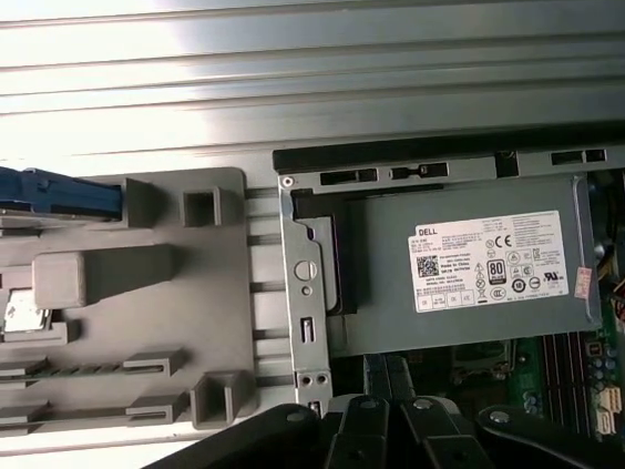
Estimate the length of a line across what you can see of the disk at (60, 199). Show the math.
Real span: about 2.3 cm
Endpoints: (59, 214), (62, 175)
Span in the image = sqrt((62 - 59)^2 + (214 - 175)^2) = 39 px
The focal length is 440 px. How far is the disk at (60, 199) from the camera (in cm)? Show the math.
Distance = focal length * real span / span in the image = 440 * 2.3 / 39 = 25.9 cm
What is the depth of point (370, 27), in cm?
38.1
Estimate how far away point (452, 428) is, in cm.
9.9
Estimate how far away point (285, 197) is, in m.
0.205
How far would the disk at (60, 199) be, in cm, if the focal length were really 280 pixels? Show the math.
Distance = focal length * real span / span in the image = 280 * 2.3 / 39 = 16.5 cm
